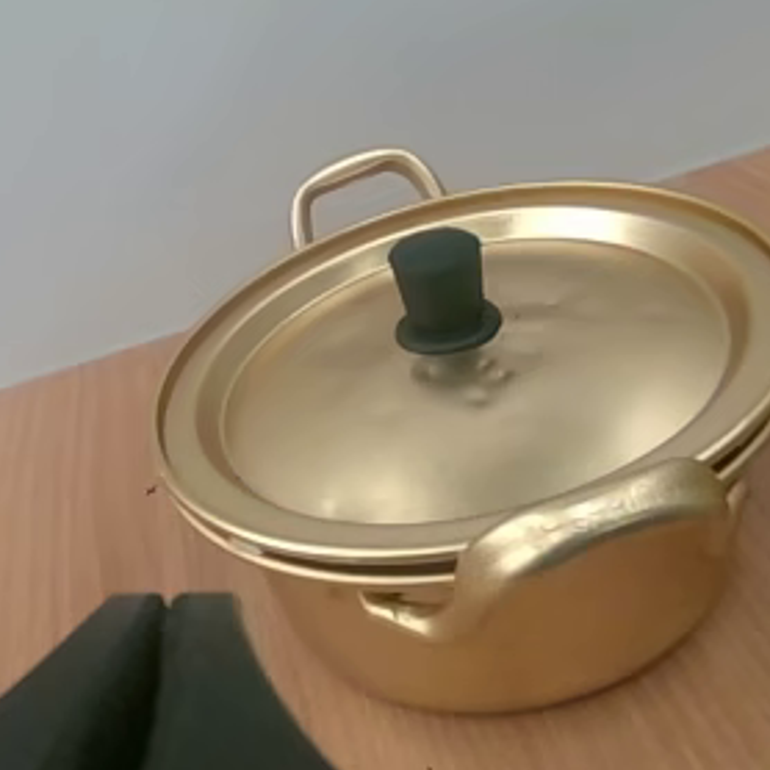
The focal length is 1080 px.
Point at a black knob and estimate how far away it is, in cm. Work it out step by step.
Pixel: (441, 292)
Edge pixels: (436, 228), (450, 354)
Size in pixels = √((450 − 436)² + (354 − 228)²) = 127 px
Real size ≈ 3.2 cm
Distance from the camera = focal length × real size / size in pixels = 1080 × 3.2 / 127 = 27.2 cm
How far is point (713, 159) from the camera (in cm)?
49.5
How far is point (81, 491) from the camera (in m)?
0.414
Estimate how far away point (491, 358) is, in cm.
26.6
